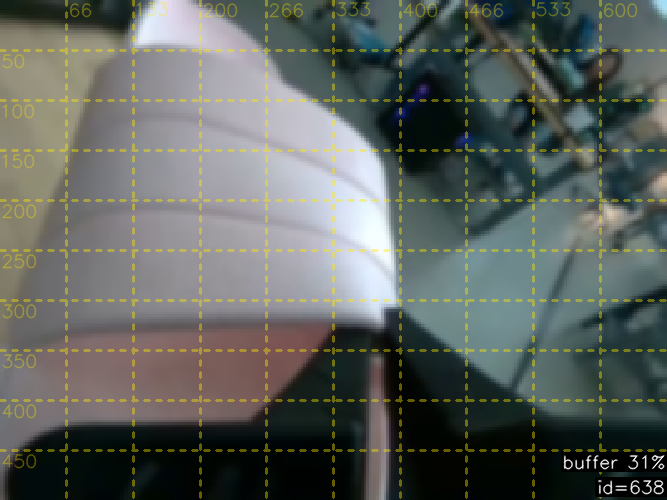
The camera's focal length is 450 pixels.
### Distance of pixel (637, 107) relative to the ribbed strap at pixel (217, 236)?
3.43 metres

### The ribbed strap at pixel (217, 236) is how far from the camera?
0.09 metres

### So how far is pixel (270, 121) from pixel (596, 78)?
3.69 metres

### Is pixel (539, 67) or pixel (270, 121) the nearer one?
Pixel (270, 121)

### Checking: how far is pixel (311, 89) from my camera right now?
2.78 metres

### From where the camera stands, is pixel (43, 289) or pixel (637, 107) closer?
Pixel (43, 289)

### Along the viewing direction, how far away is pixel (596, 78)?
3.10 metres

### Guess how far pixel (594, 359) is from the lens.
3.43 metres

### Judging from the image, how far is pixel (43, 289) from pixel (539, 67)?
3.37 metres

